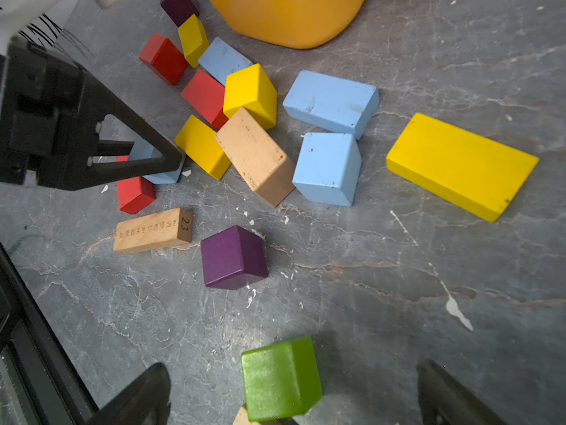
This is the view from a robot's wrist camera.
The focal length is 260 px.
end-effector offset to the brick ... right 2.4 cm, up 8.1 cm and forward 12.1 cm
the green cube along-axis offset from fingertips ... 1.6 cm
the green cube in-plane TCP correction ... left 0.6 cm and down 2.7 cm
